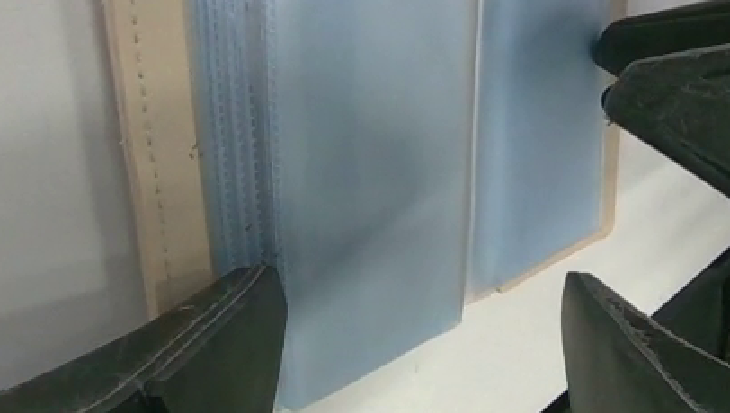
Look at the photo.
Who is nearer to the camera, the point at [596, 167] or the point at [324, 171]? Use a full sentence.
Of the point at [596, 167] and the point at [324, 171], the shallower in depth is the point at [324, 171].

Camera distance of the point at [173, 261]? Use a full sentence.
Along the camera's viewing axis, the point at [173, 261] is 15.0 cm out.

Is the point at [495, 137] further away from the camera than the point at [691, 327]? (Y/N)
N

Depth to the point at [430, 153], please. Use a full sentence.
The point at [430, 153] appears at a camera distance of 17.5 cm.

Estimate how far from the lens the point at [347, 281] is. Use a full sentence.
Seen from the camera, the point at [347, 281] lies at a depth of 16.9 cm.

Based on this photo, what's the distance between the point at [495, 137] and the point at [324, 171]? Use a full sentence.
Taking depth into account, the point at [495, 137] and the point at [324, 171] are 5.4 cm apart.

